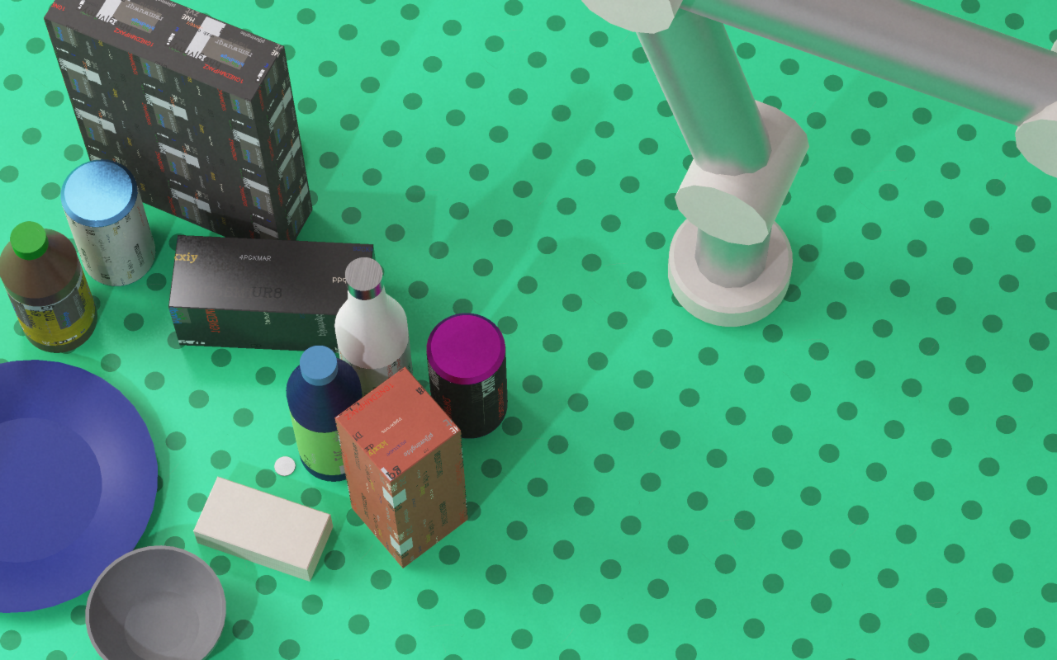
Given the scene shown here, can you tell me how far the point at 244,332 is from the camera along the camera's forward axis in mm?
2297

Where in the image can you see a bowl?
[156, 606]

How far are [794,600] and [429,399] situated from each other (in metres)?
0.372

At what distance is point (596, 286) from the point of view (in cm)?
235.1

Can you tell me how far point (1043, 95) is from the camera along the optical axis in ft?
6.586

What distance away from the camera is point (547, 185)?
7.859ft

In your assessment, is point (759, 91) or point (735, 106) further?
point (759, 91)

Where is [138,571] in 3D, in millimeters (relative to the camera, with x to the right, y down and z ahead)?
(-328, 203, 2216)

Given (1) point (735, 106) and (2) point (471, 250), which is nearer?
(1) point (735, 106)

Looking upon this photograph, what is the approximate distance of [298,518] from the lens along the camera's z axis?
2.225m

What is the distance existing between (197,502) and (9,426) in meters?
0.181

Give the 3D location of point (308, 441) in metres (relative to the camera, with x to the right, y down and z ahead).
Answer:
(-0.184, 0.094, 2.202)

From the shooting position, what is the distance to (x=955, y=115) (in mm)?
2424

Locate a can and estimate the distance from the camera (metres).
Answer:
(108, 222), 2.247 metres

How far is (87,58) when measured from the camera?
2.177m

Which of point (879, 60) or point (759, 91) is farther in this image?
point (759, 91)

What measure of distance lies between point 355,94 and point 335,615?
508 mm

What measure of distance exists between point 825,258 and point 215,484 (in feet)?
1.903

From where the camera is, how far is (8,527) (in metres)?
2.252
